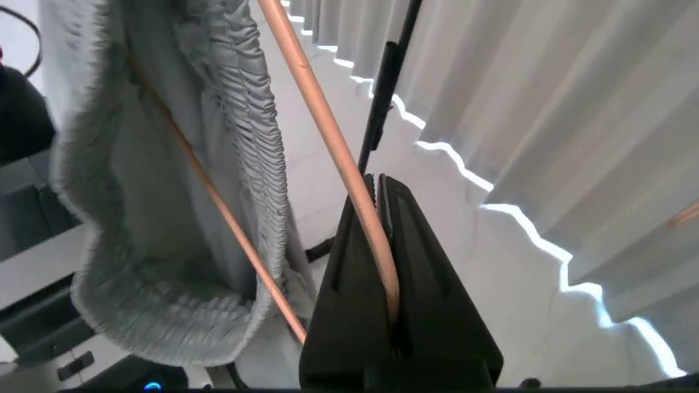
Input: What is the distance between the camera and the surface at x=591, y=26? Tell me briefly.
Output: Looks like 0.96 metres.
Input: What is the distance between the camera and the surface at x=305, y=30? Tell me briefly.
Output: Looks like 2.07 metres.
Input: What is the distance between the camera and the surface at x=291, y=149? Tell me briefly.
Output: Looks like 1.50 metres.
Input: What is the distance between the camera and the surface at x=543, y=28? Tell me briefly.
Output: Looks like 1.07 metres.
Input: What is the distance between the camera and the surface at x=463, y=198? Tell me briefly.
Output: Looks like 1.45 metres.
